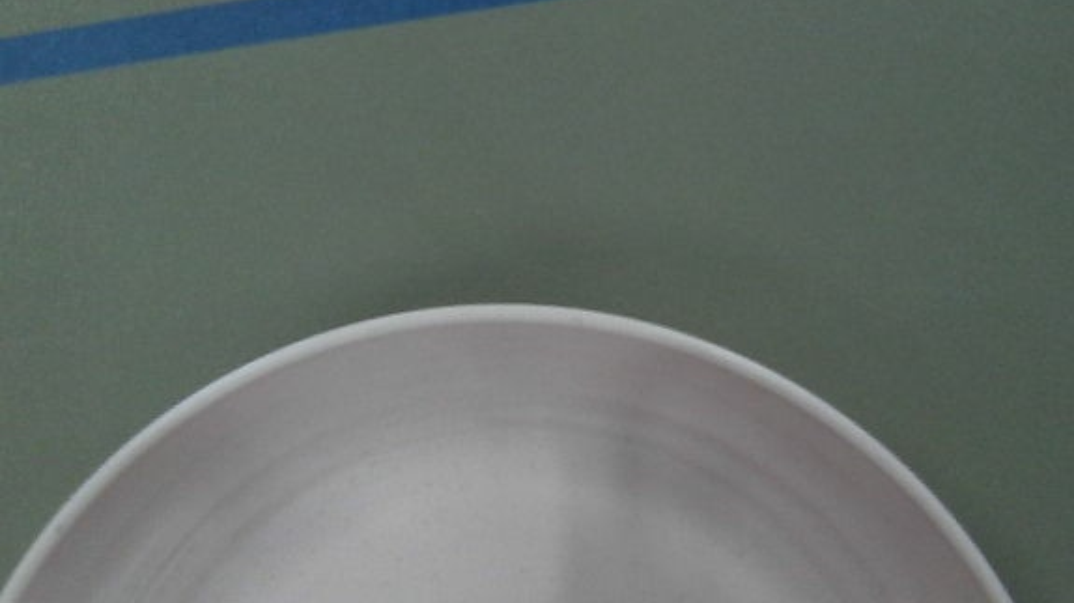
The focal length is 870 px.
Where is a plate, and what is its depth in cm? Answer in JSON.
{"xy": [434, 527], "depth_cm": 17.3}
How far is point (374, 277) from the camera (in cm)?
18.3
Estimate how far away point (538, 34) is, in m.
0.184
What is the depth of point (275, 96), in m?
0.184
